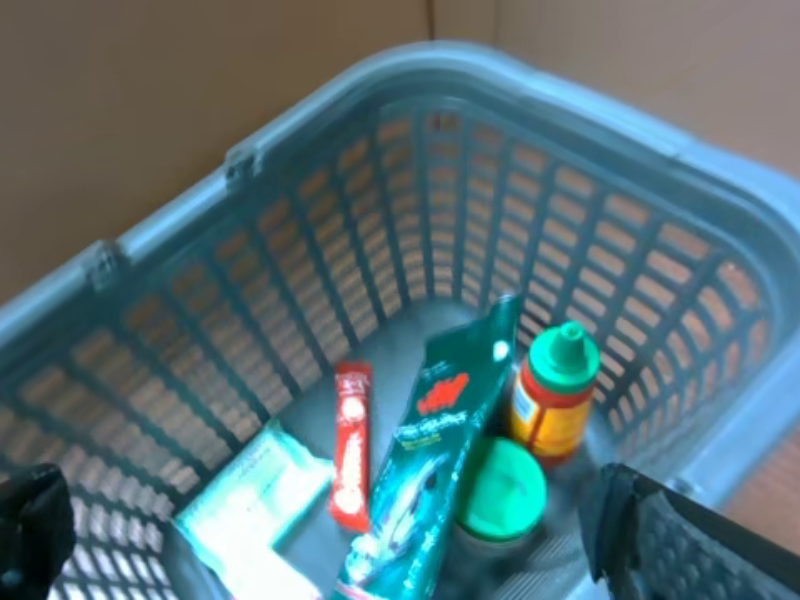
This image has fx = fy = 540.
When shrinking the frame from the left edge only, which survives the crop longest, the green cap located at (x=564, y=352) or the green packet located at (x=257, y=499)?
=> The green cap.
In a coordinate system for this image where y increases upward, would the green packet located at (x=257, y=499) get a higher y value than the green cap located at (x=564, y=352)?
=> No.
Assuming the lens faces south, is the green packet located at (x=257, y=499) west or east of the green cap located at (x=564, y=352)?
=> East.
